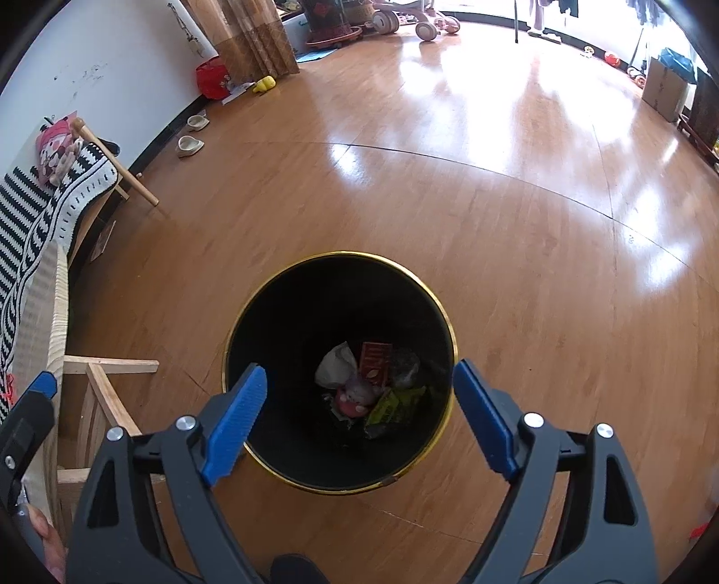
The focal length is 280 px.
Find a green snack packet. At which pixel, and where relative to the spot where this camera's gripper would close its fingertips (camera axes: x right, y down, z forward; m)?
(395,404), offset (0.052, 0.135, 0.273)

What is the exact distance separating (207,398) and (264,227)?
0.466 meters

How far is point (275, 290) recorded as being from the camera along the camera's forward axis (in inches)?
12.30

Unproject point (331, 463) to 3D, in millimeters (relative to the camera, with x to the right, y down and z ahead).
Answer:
(-39, 215, 301)

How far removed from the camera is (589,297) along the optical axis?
43.6cm

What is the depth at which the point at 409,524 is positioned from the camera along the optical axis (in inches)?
14.06

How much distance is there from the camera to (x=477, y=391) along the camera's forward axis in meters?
0.087

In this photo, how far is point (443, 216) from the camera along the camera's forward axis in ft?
1.931

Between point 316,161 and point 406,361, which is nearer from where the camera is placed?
point 406,361

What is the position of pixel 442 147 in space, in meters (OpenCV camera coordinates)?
(0.233, -0.425, 0.686)

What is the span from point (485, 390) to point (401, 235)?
1.753 feet

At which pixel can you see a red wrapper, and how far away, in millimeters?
(376,361), 435 millimeters

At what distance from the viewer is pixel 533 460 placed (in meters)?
0.052

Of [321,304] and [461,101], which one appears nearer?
[321,304]

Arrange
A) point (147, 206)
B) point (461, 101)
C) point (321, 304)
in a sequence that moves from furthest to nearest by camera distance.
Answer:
point (147, 206) → point (461, 101) → point (321, 304)

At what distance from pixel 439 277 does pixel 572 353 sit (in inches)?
12.48

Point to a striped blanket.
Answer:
[40,211]

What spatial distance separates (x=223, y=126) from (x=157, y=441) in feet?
5.117

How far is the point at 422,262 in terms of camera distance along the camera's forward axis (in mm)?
554

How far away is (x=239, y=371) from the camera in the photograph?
0.950 ft
